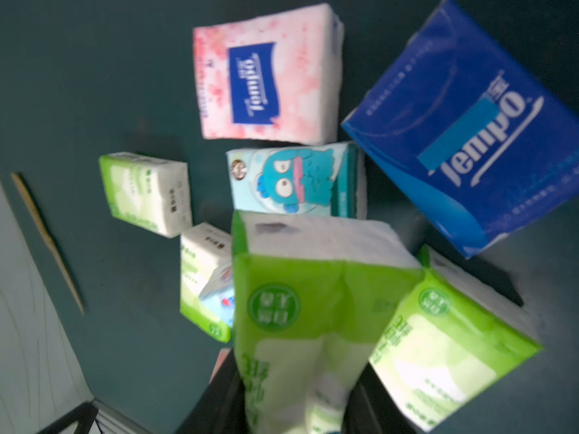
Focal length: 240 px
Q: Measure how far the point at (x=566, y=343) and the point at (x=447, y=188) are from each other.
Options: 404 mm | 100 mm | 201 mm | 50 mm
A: 100 mm
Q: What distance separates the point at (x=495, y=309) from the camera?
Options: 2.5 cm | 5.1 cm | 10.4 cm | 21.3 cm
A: 10.4 cm
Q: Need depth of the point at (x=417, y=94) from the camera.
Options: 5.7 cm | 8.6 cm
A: 8.6 cm
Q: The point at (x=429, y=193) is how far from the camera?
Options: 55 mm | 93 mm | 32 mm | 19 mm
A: 93 mm
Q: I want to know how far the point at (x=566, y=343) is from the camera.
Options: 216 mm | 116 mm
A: 116 mm
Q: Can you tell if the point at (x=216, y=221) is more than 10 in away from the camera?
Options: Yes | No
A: No
